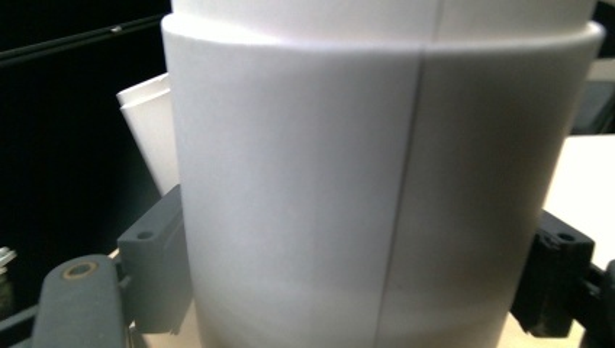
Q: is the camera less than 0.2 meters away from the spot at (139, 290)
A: Yes.
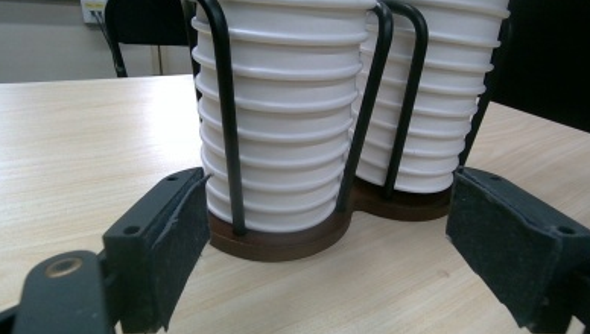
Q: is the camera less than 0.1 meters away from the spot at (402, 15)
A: No.
